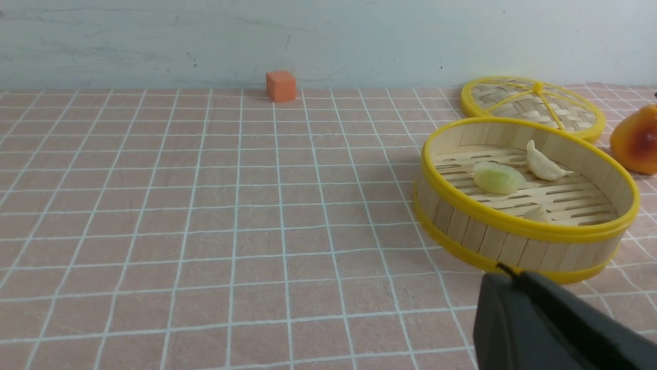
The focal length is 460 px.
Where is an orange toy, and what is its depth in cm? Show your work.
Pixel: (281, 82)
Edge pixels: (280, 70), (281, 101)
Size in the image = sqrt((281 - 280)^2 + (101 - 70)^2) = 31 px
True size ≈ 4.7 cm
Distance = focal length * true size / size in the image = 460 * 4.7 / 31 = 69.7 cm
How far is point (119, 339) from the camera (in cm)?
35.9
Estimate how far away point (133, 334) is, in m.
0.36
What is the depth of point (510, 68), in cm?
80.8
